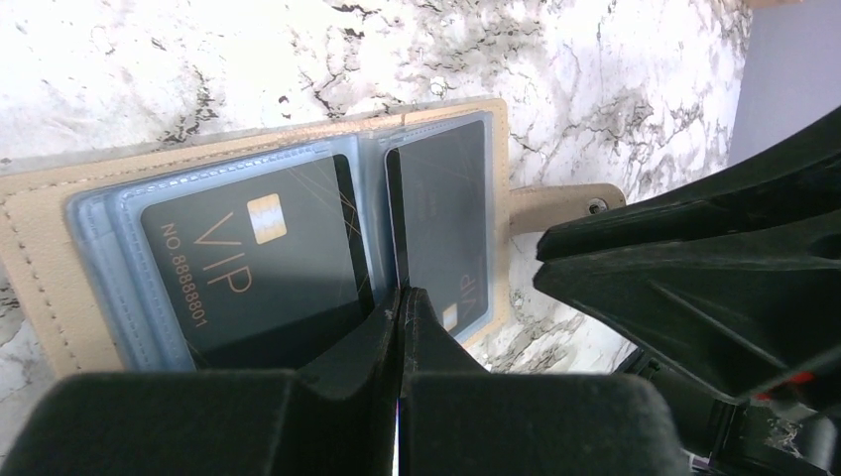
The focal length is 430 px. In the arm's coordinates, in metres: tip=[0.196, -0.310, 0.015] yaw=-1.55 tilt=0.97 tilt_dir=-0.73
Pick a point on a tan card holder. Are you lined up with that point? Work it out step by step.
Tan card holder: at (39, 253)
Going straight down, the gripper lands at: (387, 291)
Error right in the picture ~ -0.090 m
Error up in the picture ~ 0.032 m
Picture right, in the arm's axes = (cos(yaw), sin(yaw)) = (cos(-1.55), sin(-1.55)) = (0.021, -1.000)
Picture up, in the arm's axes = (-sin(yaw), cos(yaw)) = (1.000, 0.021)
Move = error right * picture right + error up * picture up = -0.090 * (0.021, -1.000) + 0.032 * (1.000, 0.021) = (0.030, 0.091) m
Goal = tip + move = (0.196, -0.310) + (0.030, 0.091) = (0.226, -0.219) m
Length of the move = sqrt(0.030**2 + 0.091**2) = 0.096 m
Lined up (within 0.02 m)? 0.096 >= 0.02, so no
